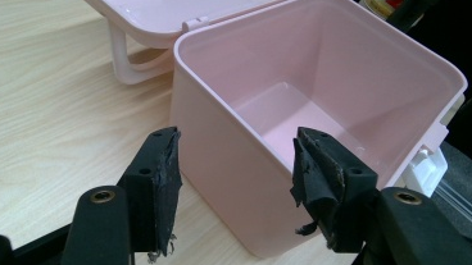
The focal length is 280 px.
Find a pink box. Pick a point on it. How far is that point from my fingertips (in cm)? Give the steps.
Where the fingertips would meet: pixel (237, 154), depth ≈ 11.4 cm
Pink box: pixel (303, 63), depth ≈ 34.8 cm
Ahead = object depth - fingertip depth = 34.8 - 11.4 = 23.4 cm
Right of the fingertips ≈ 10.2 cm
Down from the fingertips ≈ -9.8 cm
Distance = √(ahead² + right² + down²) = √(23.4² + 10.2² + (-9.8)²) = 27.3 cm
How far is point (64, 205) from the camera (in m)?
0.234
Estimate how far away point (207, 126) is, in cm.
19.2
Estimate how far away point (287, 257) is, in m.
0.248
